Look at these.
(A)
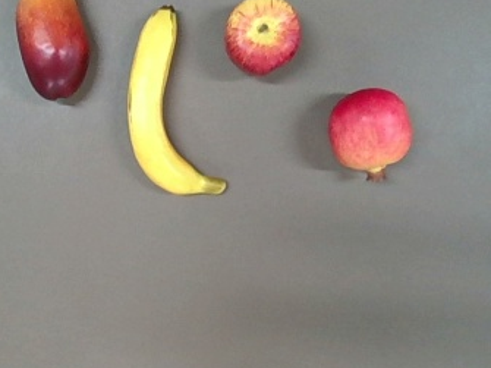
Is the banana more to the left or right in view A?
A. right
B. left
B
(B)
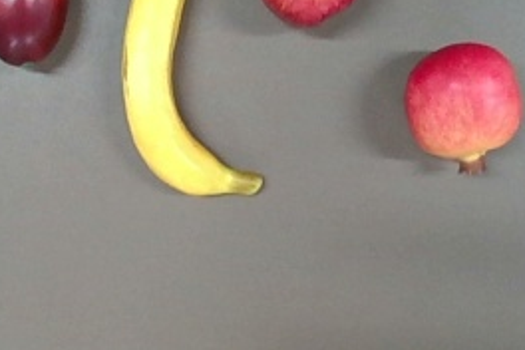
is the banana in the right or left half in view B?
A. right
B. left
B
